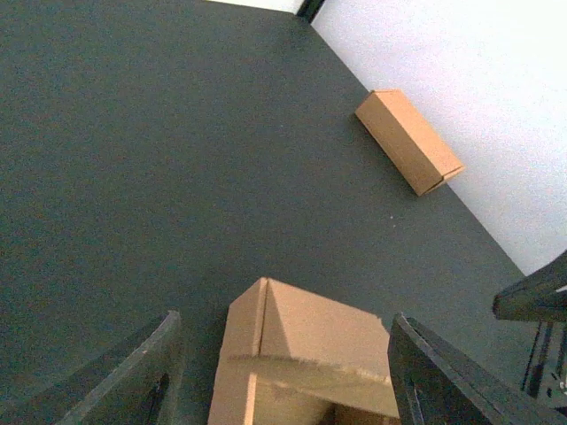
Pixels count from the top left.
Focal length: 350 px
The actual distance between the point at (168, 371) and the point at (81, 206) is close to 9.3 inches.
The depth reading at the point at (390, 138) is 22.3 inches.
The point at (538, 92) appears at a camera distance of 21.5 inches.
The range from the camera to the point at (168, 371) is 3.3 inches.
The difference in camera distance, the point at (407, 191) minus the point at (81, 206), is 10.8 inches.
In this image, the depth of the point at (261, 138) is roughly 17.2 inches.
